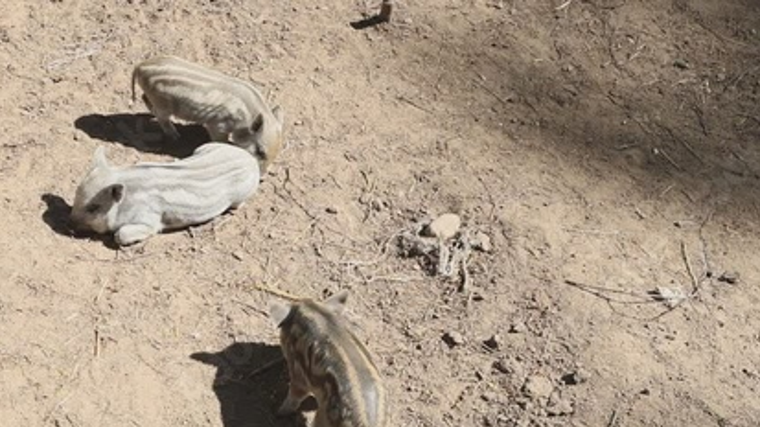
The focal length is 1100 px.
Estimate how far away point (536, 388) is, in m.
5.373
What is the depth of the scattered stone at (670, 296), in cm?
583.2
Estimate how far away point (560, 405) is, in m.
5.301
